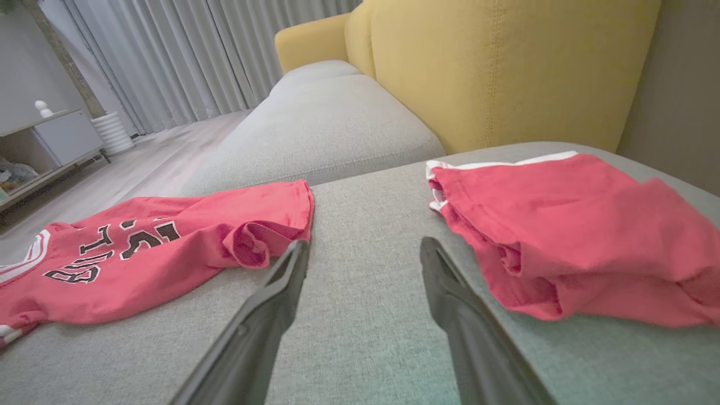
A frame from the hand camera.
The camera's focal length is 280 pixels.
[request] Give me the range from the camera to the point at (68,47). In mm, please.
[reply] 2472 millimeters
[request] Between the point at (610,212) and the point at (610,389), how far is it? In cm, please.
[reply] 9.2 centimeters
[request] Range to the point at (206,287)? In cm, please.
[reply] 21.8 centimeters
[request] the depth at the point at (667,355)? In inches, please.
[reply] 5.0 inches
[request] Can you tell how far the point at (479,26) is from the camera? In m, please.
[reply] 0.424 meters
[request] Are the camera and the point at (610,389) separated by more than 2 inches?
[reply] Yes
